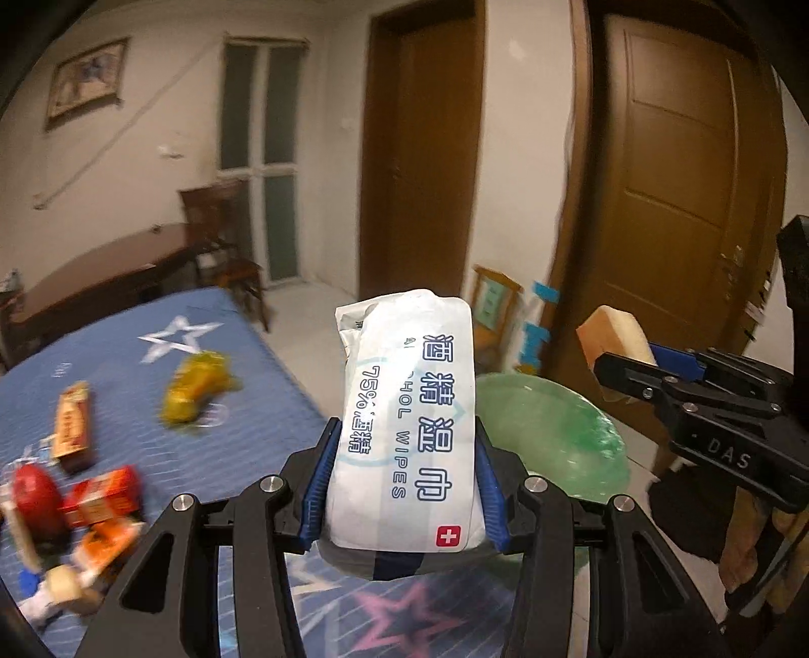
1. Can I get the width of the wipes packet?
Around 3.9 centimeters.
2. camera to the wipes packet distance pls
Around 8.7 centimeters.
